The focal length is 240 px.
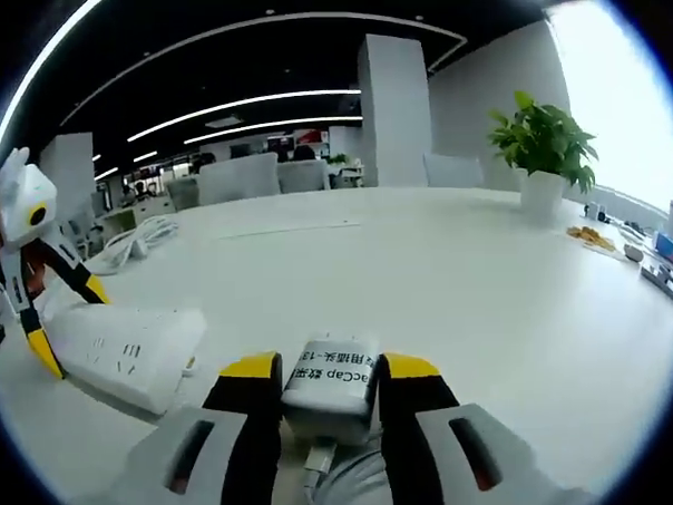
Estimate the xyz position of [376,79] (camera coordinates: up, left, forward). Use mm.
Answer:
(1923, -456, 2085)

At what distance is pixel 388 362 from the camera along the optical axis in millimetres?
94

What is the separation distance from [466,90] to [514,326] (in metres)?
3.309

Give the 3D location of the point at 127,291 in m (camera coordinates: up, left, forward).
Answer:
(-0.051, 0.276, 0.218)

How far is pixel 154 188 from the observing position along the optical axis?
3.869m

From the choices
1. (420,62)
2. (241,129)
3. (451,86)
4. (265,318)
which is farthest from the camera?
(241,129)

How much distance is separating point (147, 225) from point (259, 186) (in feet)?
2.495

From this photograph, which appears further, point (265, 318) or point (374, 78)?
point (374, 78)

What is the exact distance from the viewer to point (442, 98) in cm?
268.6

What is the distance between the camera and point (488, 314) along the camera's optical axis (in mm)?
155

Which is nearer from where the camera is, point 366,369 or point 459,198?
point 366,369

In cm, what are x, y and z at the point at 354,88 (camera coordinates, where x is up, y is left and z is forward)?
(333.4, -40.0, 395.2)

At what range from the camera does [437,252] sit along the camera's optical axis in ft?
0.917

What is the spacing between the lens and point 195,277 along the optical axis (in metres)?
0.252

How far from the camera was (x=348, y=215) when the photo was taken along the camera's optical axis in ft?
1.620

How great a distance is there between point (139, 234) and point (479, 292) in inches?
22.04

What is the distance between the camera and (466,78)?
6.726 ft

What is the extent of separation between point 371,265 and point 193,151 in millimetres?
5665

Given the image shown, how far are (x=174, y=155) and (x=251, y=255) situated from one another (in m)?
5.712

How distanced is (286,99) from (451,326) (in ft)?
18.000

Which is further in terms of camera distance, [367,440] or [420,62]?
[420,62]

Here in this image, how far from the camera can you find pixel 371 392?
3.16 inches

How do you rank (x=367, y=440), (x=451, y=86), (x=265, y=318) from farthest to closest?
(x=451, y=86) > (x=265, y=318) > (x=367, y=440)
